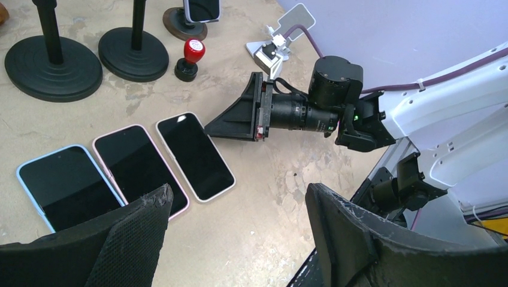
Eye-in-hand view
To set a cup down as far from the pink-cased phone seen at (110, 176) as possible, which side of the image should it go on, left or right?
right
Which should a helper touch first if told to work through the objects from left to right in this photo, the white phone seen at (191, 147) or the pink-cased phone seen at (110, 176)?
the pink-cased phone
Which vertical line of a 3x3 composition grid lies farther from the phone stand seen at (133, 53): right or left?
right
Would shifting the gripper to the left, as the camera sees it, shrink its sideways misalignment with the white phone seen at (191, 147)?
yes
